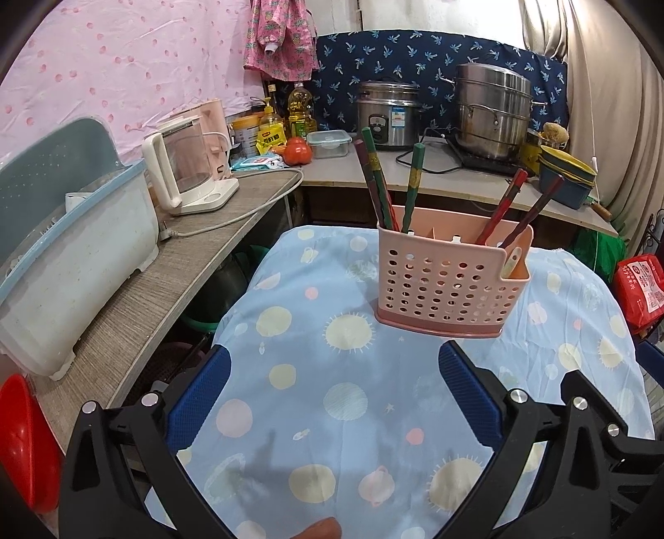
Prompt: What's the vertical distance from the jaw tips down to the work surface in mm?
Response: 170 millimeters

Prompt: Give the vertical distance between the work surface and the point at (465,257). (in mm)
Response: 127 millimeters

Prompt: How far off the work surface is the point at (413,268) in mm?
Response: 101 millimeters

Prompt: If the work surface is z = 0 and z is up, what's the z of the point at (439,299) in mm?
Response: 62 millimeters

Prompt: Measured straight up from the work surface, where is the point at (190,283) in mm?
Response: 60 millimeters

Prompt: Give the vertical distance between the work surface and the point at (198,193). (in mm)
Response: 104 millimeters

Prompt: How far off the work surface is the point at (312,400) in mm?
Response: 0 millimeters

